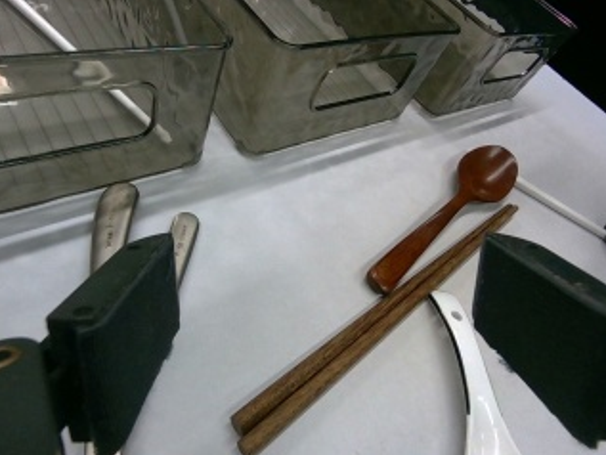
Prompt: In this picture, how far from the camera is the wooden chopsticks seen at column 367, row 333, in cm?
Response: About 20.1 cm from the camera.

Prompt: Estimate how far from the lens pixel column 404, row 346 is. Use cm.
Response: I'd estimate 21.0 cm.

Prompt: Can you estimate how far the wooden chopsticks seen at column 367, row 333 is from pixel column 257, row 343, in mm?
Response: Just about 54 mm.

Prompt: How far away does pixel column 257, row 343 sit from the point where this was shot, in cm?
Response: Its depth is about 18.4 cm.

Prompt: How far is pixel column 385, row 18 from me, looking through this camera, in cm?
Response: The camera is 32.7 cm from pixel column 385, row 18.

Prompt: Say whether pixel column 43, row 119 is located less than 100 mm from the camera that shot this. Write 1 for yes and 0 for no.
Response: 0

